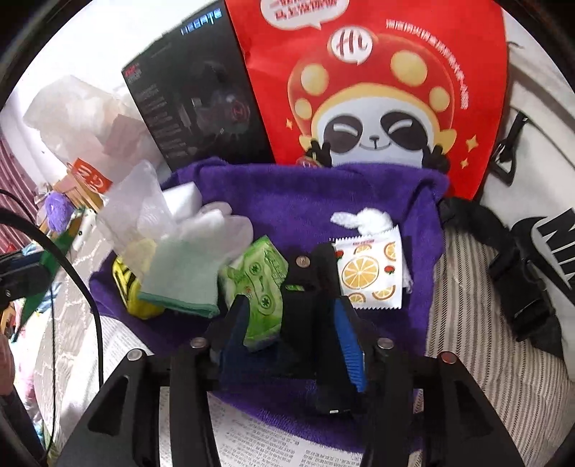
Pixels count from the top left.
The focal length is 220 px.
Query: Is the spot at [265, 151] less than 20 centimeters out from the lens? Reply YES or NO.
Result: NO
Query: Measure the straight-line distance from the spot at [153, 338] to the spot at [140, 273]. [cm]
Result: about 5.5 centimeters
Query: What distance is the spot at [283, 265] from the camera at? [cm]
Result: about 16.0 centimeters
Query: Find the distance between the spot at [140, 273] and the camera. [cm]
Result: about 15.3 centimeters
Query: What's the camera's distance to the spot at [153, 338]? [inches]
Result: about 5.5 inches
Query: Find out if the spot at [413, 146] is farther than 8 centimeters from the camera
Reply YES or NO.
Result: YES
